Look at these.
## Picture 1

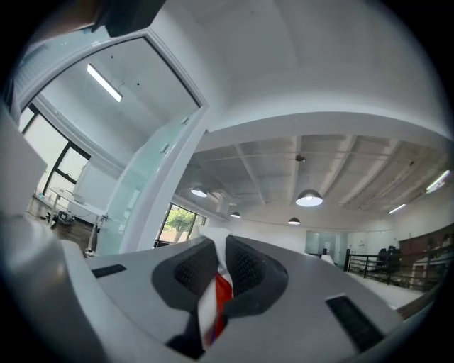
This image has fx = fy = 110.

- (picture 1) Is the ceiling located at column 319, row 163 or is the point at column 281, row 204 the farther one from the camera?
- Looks like the point at column 281, row 204.
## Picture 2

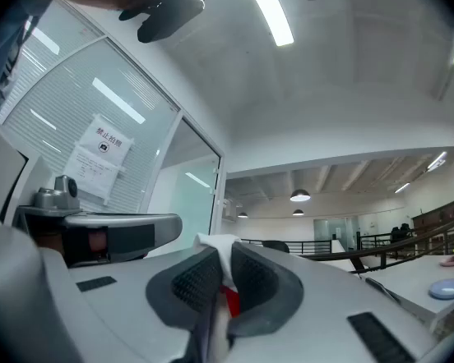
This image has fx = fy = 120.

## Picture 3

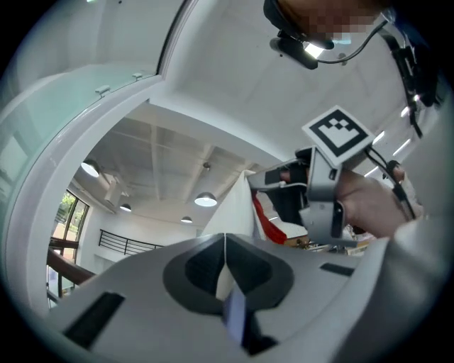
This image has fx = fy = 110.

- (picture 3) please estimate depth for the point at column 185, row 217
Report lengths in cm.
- Roughly 449 cm.
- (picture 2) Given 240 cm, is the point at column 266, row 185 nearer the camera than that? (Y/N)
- N
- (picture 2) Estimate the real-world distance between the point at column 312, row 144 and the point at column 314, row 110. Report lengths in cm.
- Around 77 cm, point to point.
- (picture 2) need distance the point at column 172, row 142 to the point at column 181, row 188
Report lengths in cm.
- Around 49 cm.
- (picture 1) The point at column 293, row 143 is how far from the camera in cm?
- Approximately 239 cm.
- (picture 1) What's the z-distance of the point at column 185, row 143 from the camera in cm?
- The depth is 75 cm.
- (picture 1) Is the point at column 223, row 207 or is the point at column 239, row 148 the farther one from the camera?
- The point at column 223, row 207 sits farther back.
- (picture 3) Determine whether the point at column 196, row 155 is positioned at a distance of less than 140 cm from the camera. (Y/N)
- N
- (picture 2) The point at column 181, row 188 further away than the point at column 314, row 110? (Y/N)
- N
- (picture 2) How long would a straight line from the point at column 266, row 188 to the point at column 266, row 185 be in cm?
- Just about 34 cm.
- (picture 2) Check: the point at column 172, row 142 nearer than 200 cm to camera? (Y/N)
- Y
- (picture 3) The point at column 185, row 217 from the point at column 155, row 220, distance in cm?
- They're about 180 cm apart.
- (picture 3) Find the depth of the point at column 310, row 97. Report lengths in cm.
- Estimated at 164 cm.
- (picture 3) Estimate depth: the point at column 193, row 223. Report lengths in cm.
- Maybe 566 cm.
